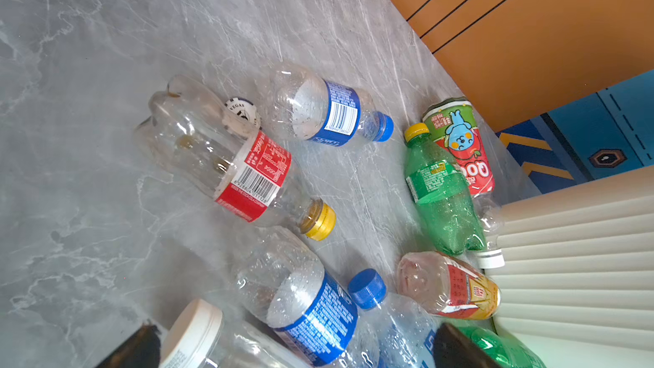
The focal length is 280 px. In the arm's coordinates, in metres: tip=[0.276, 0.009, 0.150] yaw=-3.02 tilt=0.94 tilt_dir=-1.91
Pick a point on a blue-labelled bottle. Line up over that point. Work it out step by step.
Blue-labelled bottle: pixel (310, 317)
Going straight down, the gripper lands at: (215, 320)
Error right in the image ~ 0.063 m
Error up in the image ~ -0.001 m
Image right, in the arm's axes = (cos(yaw), sin(yaw)) = (cos(-3.02), sin(-3.02)) = (-0.993, -0.121)
Image up, in the arm's axes = (-sin(yaw), cos(yaw)) = (0.121, -0.993)
Move = error right * image right + error up * image up = 0.063 * (-0.993, -0.121) + (-0.001) * (0.121, -0.993) = (-0.063, -0.007) m
Goal = tip + move = (0.276, 0.009) + (-0.063, -0.007) = (0.213, 0.002) m
Distance to move = sqrt((-0.063)**2 + (-0.007)**2) = 0.063 m
Lined up already (within 0.02 m)? 0.063 >= 0.02, so no
